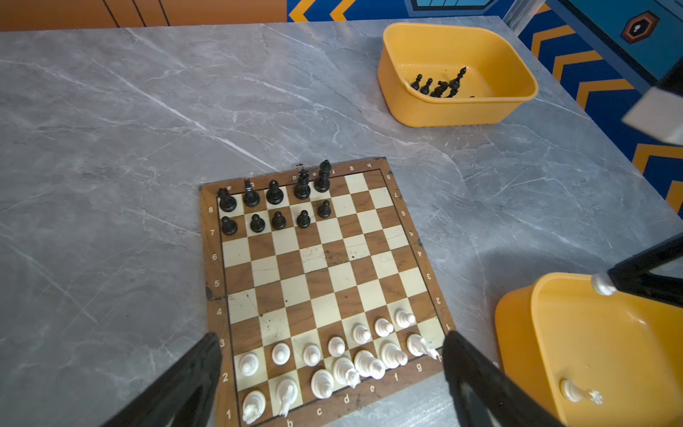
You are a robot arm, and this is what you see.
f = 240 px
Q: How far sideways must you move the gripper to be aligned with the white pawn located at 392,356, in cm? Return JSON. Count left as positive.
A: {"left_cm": -5.7}
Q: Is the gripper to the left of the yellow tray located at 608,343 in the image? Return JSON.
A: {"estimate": true}
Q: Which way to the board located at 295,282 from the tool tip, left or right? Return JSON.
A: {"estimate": "left"}
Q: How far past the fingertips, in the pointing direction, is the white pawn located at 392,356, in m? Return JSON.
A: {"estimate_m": 0.080}
